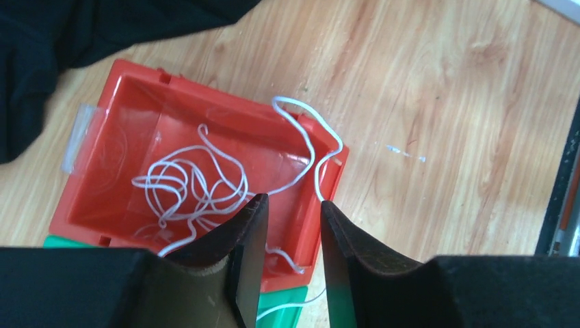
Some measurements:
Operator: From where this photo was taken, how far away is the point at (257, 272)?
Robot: 0.105 m.
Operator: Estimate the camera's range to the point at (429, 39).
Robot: 0.301 m.
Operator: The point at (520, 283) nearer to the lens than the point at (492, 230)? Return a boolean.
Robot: True
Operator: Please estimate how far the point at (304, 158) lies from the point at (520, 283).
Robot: 0.237 m.
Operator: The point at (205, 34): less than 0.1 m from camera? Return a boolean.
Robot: False
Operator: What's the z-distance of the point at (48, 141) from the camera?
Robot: 0.255 m.
